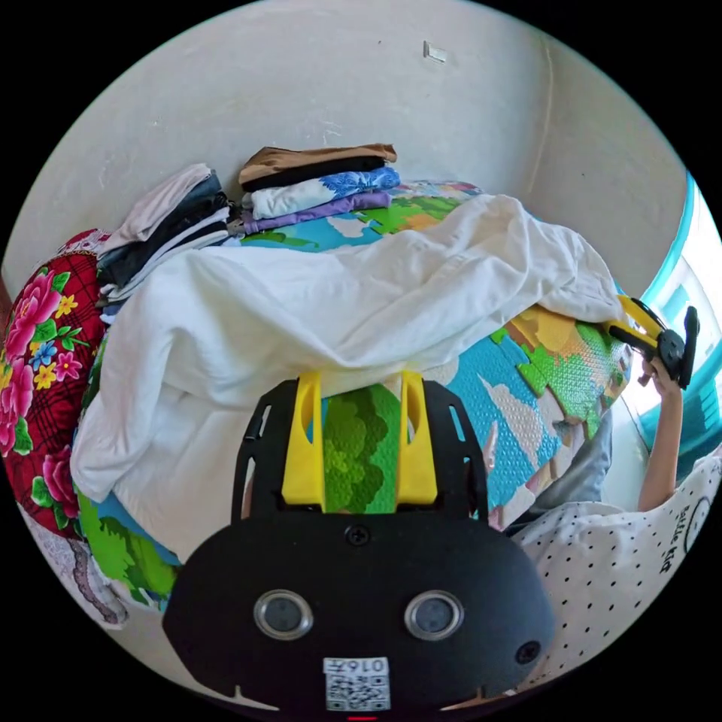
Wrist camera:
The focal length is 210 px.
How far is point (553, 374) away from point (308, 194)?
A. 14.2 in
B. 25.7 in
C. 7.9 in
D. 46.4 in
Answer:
B.
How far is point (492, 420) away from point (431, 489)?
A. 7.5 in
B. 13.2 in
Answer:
A.
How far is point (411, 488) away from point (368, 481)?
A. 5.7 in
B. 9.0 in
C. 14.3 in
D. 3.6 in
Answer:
A.
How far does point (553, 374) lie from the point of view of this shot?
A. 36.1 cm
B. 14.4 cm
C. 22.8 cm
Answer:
C.
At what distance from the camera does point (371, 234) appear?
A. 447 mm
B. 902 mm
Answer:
A.
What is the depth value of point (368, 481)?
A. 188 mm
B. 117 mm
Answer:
A.
